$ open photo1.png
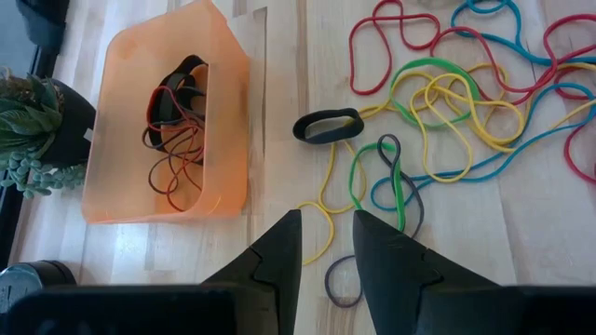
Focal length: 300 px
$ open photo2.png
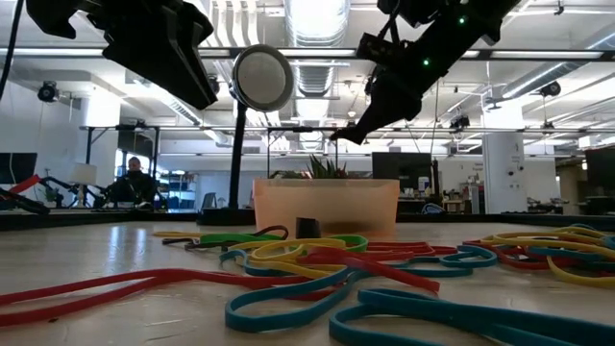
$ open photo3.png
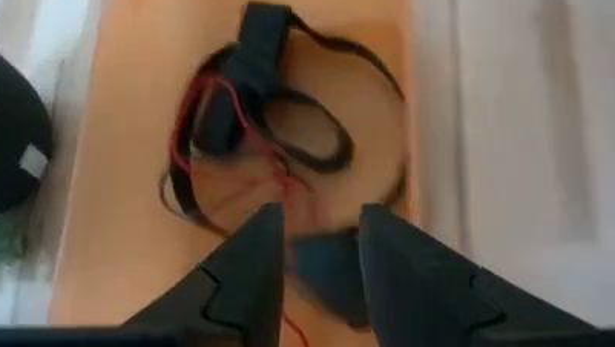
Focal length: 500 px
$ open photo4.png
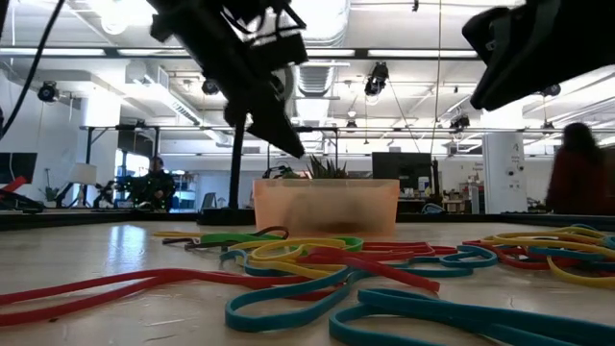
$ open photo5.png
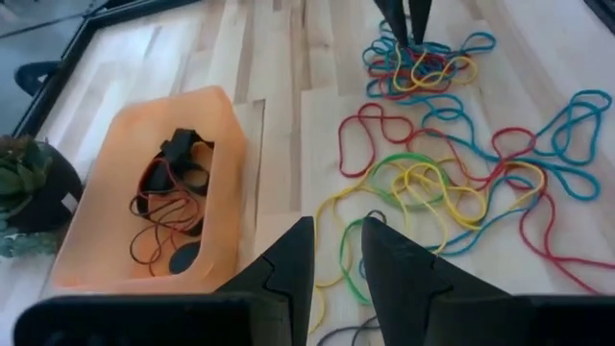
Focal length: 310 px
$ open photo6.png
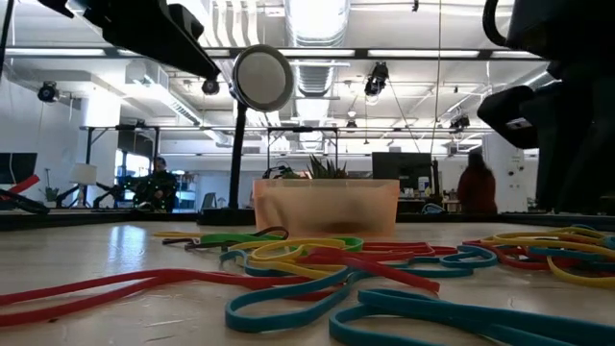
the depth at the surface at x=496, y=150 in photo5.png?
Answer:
26.8 cm.
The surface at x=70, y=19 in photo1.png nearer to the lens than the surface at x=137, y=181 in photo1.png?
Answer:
No.
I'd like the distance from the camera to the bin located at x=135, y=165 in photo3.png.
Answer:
21.0 cm.
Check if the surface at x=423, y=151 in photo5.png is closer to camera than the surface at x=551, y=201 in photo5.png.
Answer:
No.
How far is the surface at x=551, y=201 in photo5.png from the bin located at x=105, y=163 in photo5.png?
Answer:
38.7 cm.
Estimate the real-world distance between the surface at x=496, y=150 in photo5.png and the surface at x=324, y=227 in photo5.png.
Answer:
16.4 cm.
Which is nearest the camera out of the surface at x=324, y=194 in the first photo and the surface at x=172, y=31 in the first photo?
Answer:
The surface at x=324, y=194 in the first photo.
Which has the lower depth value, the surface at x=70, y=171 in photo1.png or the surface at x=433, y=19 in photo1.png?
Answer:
The surface at x=433, y=19 in photo1.png.
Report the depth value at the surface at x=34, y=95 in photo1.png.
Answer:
29.1 cm.
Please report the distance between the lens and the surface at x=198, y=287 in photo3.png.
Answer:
6.8 cm.
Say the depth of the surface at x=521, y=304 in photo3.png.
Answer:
6.7 cm.
